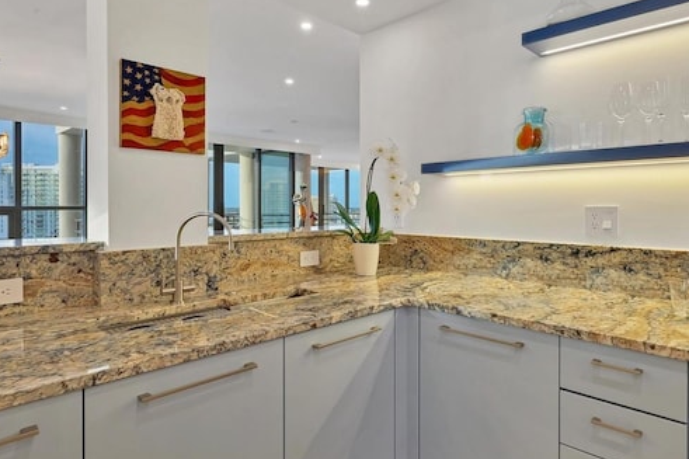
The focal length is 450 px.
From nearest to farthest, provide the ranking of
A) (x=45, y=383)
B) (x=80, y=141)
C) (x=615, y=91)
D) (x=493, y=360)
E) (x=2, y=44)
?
(x=45, y=383), (x=493, y=360), (x=615, y=91), (x=2, y=44), (x=80, y=141)

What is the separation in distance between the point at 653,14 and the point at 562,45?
352 mm

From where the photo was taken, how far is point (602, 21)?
5.19 feet

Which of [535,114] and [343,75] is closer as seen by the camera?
[535,114]

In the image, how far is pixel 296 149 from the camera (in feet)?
29.7

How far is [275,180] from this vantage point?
901 centimetres

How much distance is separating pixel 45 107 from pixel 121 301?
16.9 feet

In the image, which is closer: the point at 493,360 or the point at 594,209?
the point at 493,360

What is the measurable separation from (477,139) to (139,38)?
1546 mm

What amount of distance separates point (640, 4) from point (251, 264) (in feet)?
5.91

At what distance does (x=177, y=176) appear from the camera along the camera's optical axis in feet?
5.76

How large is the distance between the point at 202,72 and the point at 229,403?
1.29 metres

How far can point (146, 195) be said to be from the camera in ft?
5.50

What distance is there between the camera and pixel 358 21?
2.54 metres

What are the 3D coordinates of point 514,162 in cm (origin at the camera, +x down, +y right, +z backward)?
(-28, 71, -183)

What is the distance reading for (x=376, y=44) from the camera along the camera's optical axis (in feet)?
8.68

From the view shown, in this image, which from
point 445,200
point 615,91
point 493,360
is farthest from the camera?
point 445,200

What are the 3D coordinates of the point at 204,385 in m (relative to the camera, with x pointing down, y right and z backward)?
(0.39, -0.35, -1.16)

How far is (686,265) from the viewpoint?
159 cm

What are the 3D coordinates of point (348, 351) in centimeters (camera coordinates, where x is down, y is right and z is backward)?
(40, 2, -150)

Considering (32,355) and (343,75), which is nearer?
(32,355)

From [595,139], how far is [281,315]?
1.38 meters

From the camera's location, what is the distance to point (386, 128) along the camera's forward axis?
2615 millimetres
